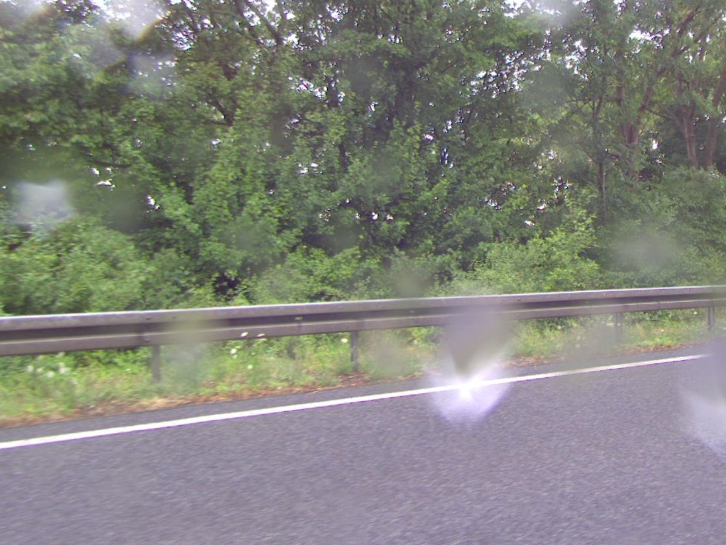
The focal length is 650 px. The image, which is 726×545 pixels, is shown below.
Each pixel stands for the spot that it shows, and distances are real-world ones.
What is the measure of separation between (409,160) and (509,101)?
11.3 ft

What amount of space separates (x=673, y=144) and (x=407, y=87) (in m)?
10.3

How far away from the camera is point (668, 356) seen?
7.50 metres

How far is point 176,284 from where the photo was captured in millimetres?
9113

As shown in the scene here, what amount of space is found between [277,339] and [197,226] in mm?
2577

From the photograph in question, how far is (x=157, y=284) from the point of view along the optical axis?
8.79 metres

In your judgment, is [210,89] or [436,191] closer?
[210,89]

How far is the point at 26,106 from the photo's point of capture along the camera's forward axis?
29.7ft

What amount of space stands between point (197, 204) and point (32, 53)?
287cm

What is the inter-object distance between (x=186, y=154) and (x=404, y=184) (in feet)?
11.7

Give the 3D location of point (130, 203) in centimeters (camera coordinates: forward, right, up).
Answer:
(1286, -446, 128)

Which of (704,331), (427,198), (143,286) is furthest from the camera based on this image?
(427,198)

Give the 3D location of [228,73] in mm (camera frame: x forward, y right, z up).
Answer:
(9885, -2024, 2887)

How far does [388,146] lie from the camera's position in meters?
11.4

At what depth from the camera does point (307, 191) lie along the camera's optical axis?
32.3 ft

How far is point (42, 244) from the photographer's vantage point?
854cm

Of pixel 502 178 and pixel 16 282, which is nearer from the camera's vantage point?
pixel 16 282

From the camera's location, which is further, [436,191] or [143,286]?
[436,191]

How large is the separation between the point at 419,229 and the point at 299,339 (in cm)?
386

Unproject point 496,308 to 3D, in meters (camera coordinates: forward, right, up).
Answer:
(7.72, 1.60, -0.41)

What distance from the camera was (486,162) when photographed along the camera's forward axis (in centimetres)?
1283

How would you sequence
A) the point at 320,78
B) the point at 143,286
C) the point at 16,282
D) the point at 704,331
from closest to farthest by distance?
the point at 16,282
the point at 143,286
the point at 704,331
the point at 320,78

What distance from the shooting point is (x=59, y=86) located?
950cm
